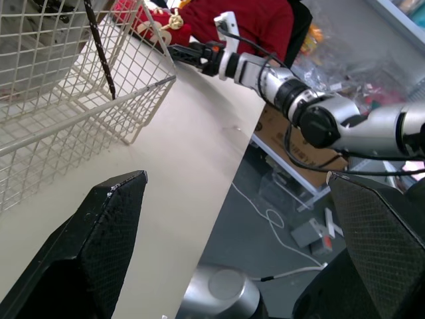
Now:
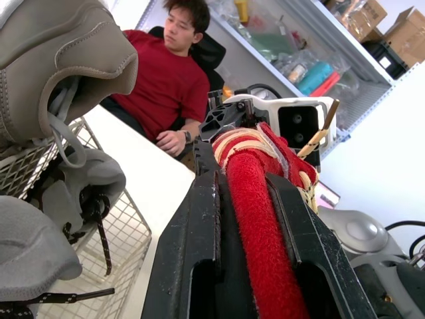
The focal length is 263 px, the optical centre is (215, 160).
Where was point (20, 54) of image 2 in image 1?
out of view
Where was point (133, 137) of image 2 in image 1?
hidden
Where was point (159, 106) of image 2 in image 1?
hidden
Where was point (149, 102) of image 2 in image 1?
hidden
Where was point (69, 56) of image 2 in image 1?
out of view
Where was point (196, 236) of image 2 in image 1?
on the gripper
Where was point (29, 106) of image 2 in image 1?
out of view
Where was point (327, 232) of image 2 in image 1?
on the gripper
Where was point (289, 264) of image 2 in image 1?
on the gripper
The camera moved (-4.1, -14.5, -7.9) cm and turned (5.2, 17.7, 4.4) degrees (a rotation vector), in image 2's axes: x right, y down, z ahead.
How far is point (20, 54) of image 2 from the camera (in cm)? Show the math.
Match in image 1: out of view, so can't triangulate
Estimated depth ≈ 15.0 cm
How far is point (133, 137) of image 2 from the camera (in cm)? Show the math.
Match in image 1: hidden, so can't triangulate
Estimated depth ≈ 70.2 cm
